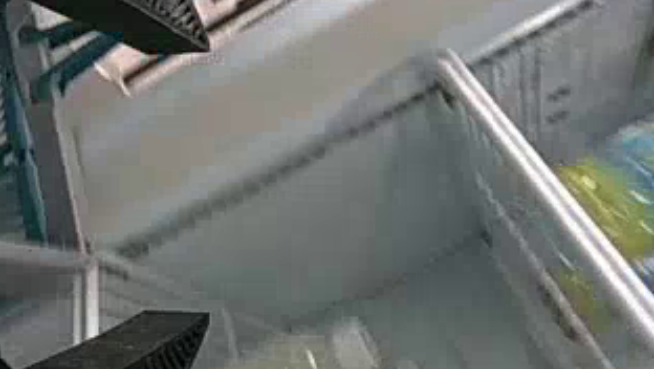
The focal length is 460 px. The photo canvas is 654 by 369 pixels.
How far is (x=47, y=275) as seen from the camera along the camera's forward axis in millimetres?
320

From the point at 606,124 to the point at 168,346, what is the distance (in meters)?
0.469

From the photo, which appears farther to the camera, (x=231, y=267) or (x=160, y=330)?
(x=231, y=267)

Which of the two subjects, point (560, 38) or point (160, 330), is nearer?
point (160, 330)

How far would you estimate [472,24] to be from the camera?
298mm

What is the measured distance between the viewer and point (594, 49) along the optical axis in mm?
349

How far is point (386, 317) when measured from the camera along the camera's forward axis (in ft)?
1.862

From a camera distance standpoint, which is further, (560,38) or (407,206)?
(407,206)

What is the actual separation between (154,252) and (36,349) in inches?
5.43

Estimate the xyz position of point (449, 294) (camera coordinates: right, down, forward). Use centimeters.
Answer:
(15.2, 13.6, 54.9)

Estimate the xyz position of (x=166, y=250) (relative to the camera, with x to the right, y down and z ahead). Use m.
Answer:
(-0.125, 0.052, 0.373)

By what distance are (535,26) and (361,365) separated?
25.7 centimetres

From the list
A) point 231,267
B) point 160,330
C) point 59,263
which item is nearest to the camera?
point 160,330

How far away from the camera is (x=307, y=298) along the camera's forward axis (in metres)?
0.528

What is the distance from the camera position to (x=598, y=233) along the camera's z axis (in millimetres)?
197

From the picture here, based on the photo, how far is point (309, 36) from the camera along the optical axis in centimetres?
30.0

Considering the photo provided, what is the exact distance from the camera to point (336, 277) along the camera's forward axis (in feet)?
1.693

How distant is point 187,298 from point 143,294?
0.056 meters

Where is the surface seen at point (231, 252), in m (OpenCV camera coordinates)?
(-0.082, 0.059, 0.408)

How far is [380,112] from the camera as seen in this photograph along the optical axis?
1.095 feet

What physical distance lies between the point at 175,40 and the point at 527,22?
25.2 cm

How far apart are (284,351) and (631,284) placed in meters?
0.192

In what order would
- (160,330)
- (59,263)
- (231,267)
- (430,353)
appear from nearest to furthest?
(160,330) → (59,263) → (231,267) → (430,353)
